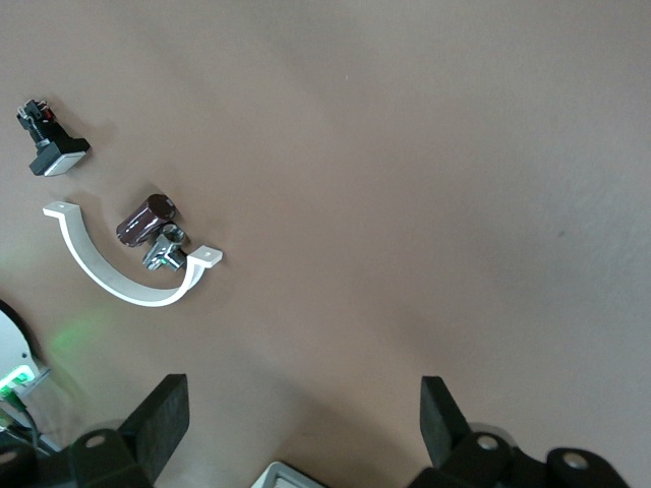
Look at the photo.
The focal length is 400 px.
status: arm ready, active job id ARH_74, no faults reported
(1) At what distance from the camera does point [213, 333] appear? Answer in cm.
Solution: Somewhere near 46.1cm.
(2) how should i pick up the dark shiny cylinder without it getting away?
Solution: grip it gently across its sides, since it's smooth and could roll.
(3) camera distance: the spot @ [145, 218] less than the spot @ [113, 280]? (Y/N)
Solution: Y
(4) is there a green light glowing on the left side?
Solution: yes, there is
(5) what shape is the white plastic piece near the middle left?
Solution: it's a curved arc with a flat tab at each end.
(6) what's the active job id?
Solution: ARH_74
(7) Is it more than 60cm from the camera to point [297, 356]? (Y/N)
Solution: N
